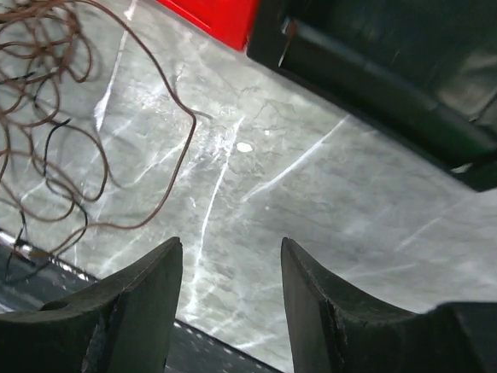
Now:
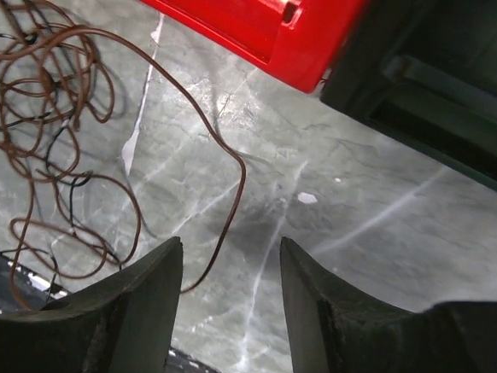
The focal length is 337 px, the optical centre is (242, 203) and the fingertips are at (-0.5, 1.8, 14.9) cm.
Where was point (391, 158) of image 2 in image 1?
[304, 113]
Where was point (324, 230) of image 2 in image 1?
[258, 174]
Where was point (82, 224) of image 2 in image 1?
[53, 178]
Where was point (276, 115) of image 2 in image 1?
[220, 80]
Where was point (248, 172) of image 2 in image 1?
[198, 126]
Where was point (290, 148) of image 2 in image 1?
[231, 106]
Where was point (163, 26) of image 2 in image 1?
[135, 8]
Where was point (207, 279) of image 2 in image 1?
[162, 223]
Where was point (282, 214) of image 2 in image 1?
[225, 162]
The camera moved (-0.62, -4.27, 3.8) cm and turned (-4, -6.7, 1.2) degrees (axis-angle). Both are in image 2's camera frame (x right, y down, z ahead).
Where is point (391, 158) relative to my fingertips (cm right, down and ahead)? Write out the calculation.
Same point in image 1: (304, 113)
Lens distortion: small
With the camera's turn undone = (304, 113) rotated by (4, 6.7, -1.2) degrees = (345, 82)
Shift in y = 82 − 158 = -76 px
Pixels from centre = 82 − 203 = -121 px
Depth = (focal length × move down − pixels from centre × move ahead) / shift = (337 × (-4.27) − (-121) × 3.8) / (-76) = (-1438.99 − (-459.8)) / (-76) = -979.19 / (-76) = 12.9 cm
Right of the camera = (x − centre x) × depth / focal length = (391 − 242) × 12.9 / 337 = 5.7 cm
Down from the camera = (y − centre y) × depth / focal length = (158 − 203) × 12.9 / 337 = -1.7 cm
From the fingertips = (right, down, depth) − fingertips = (5.7, -1.7, 12.9) − (-0.5, 1.8, 14.9) = (6.2, -3.5, -2.0) cm
If I closed now, would that point be between the fingertips? no
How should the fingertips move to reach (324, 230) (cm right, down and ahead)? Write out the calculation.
Same point in image 1: (258, 174)
Lens distortion: small
With the camera's turn undone = (258, 174) rotated by (4, 6.7, -1.2) degrees = (297, 149)
Shift in y = 149 − 230 = -81 px
Pixels from centre = 149 − 203 = -54 px
Depth = (focal length × move down − pixels from centre × move ahead) / shift = (337 × (-4.27) − (-54) × 3.8) / (-81) = (-1438.99 − (-205.2)) / (-81) = -1233.79 / (-81) = 15.2 cm
Right of the camera = (x − centre x) × depth / focal length = (324 − 242) × 15.2 / 337 = 3.7 cm
Down from the camera = (y − centre y) × depth / focal length = (230 − 203) × 15.2 / 337 = 1.2 cm
From the fingertips = (right, down, depth) − fingertips = (3.7, 1.2, 15.2) − (-0.5, 1.8, 14.9) = (4.2, -0.6, 0.3) cm
If I closed now, would that point be between the fingertips? maybe
